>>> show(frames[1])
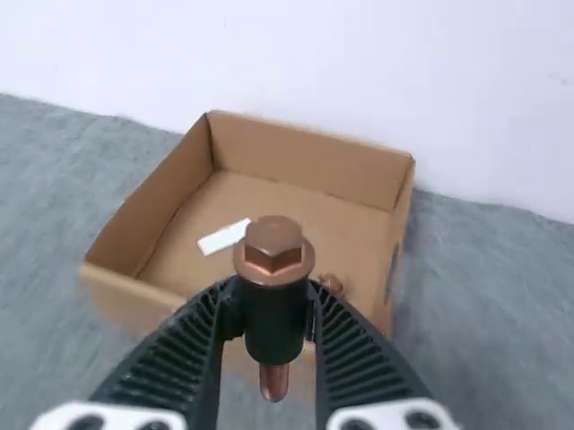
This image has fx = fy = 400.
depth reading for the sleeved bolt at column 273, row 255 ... 0.098 metres
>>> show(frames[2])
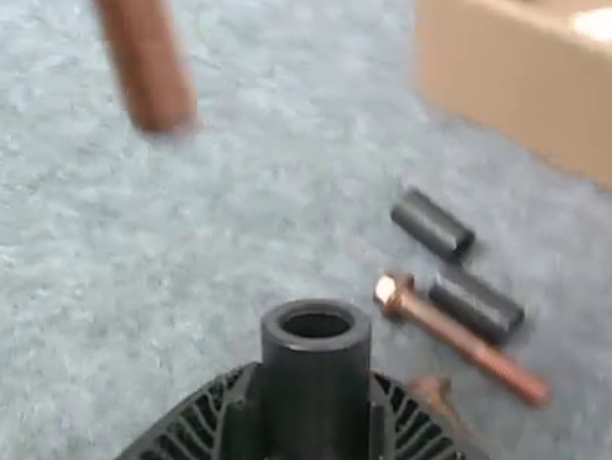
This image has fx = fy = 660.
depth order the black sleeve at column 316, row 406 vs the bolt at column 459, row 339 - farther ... the bolt
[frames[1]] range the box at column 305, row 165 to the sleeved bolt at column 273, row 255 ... 0.289 metres
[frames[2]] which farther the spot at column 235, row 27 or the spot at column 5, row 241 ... the spot at column 235, row 27
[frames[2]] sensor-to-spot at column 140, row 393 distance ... 0.259 metres
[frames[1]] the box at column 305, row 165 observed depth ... 0.382 metres
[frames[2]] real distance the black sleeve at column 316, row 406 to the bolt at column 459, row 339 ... 0.147 metres
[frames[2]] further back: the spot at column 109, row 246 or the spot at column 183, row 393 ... the spot at column 109, row 246
